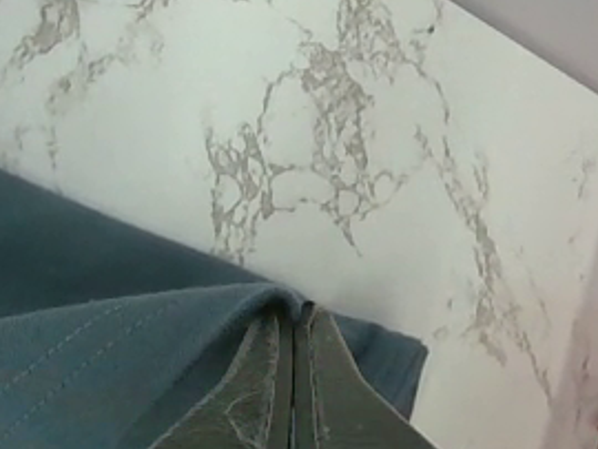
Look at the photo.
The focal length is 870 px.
[INFO] more distant: the surface at 311,195 or the surface at 557,202: surface at 557,202
[INFO] the surface at 54,63 distance from the surface at 311,195 (cm): 9.5
[INFO] viewer distance to the surface at 386,100 (cm): 32.0
[INFO] the surface at 426,447 depth from viewpoint (cm): 8.7
